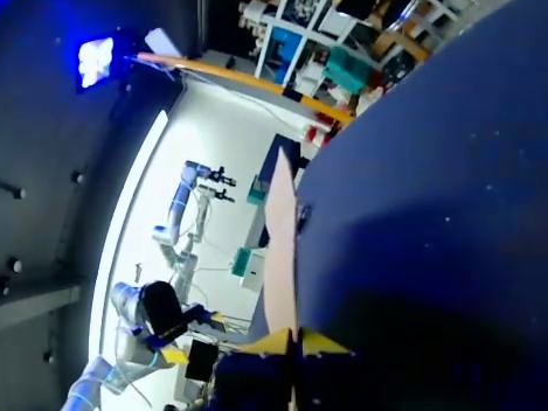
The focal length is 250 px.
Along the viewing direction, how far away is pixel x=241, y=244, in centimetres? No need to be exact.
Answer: About 317 cm.
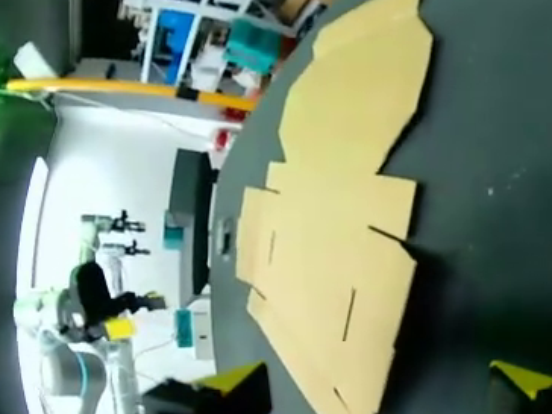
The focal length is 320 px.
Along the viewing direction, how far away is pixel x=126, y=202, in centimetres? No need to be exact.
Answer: About 314 cm.
